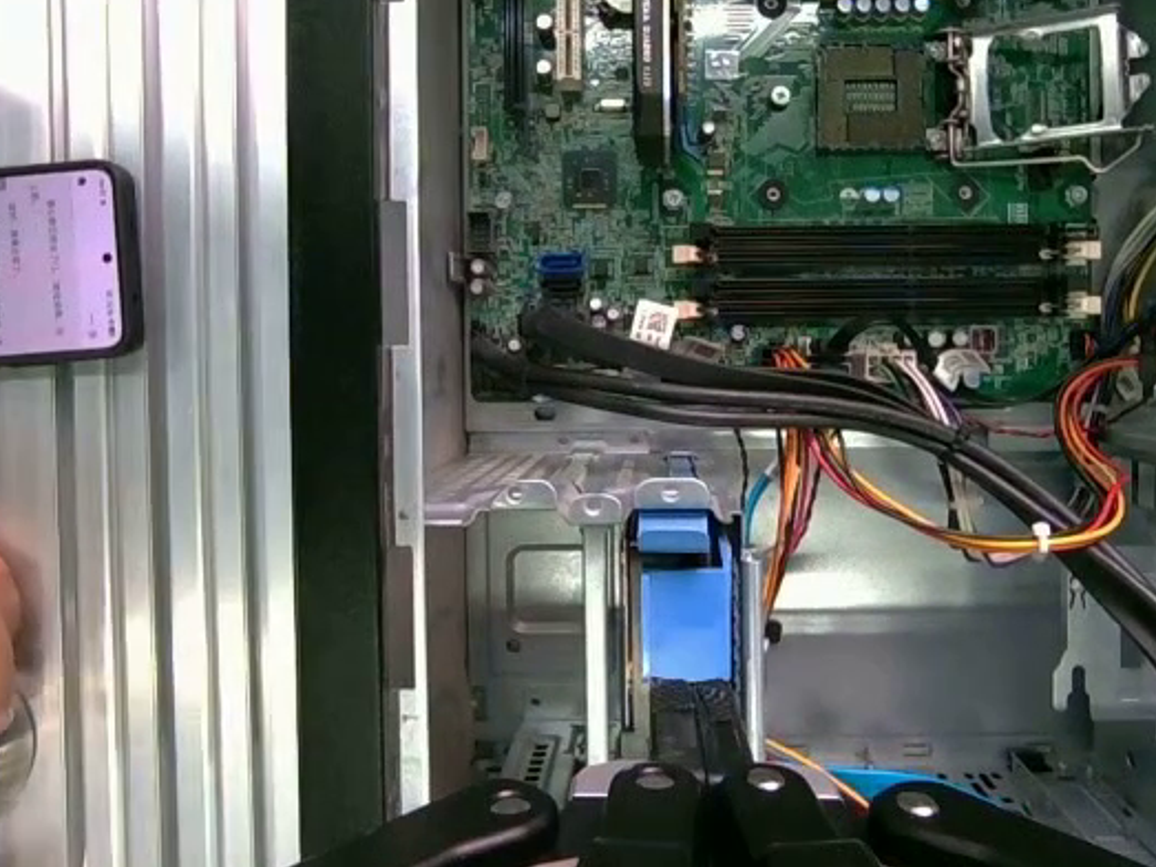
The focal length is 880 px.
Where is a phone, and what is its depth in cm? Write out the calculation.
Location: (36, 242)
Endpoints: (30, 166), (40, 363)
Size in pixels = √((40 - 30)² + (363 - 166)²) = 197 px
Actual size ≈ 7.9 cm
Depth = focal length · actual size / size in pixels = 880 · 7.9 / 197 = 35.3 cm
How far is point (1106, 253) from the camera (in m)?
0.345
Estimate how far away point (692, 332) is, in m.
0.336
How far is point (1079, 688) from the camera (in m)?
0.299
